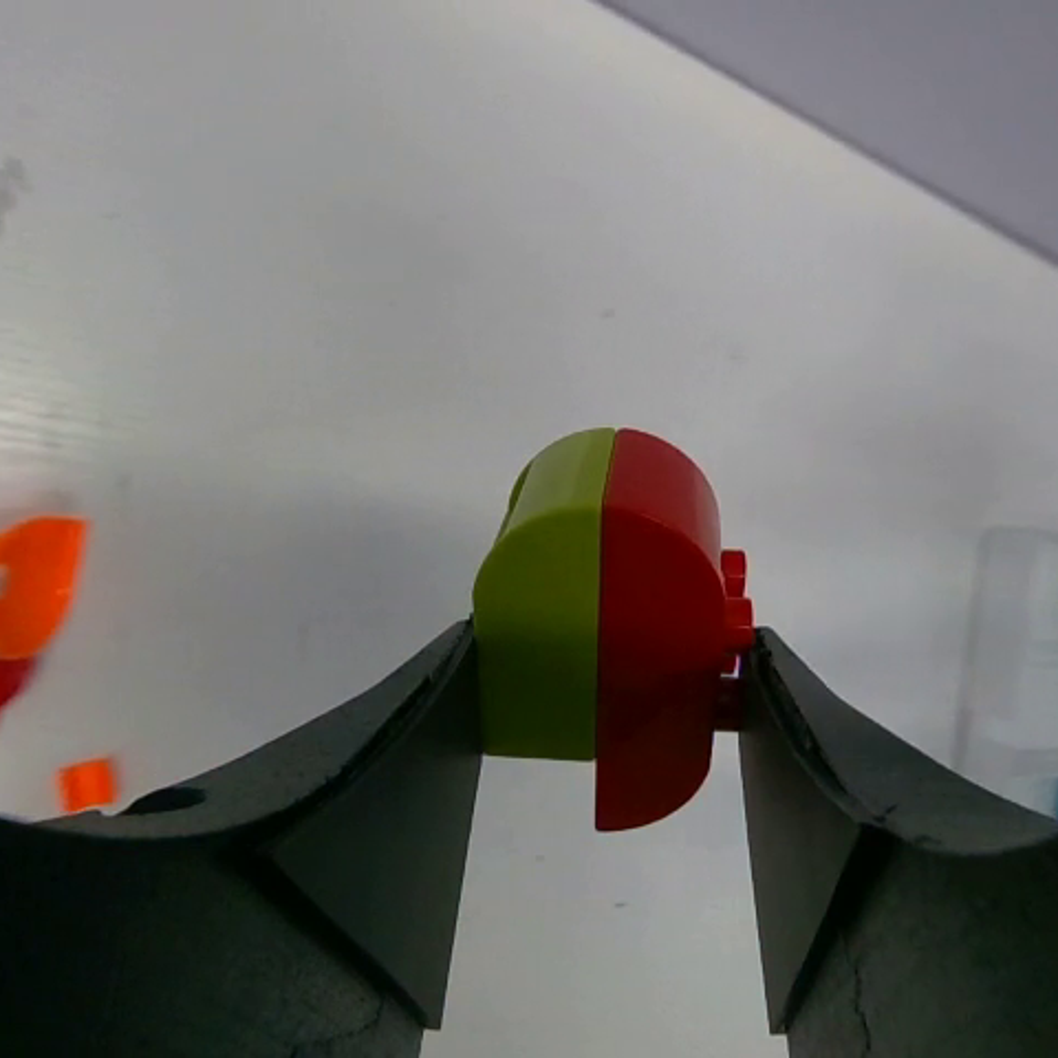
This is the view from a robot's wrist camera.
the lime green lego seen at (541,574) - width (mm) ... 18
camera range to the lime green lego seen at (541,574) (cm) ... 12.6
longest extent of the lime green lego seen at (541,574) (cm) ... 5.0
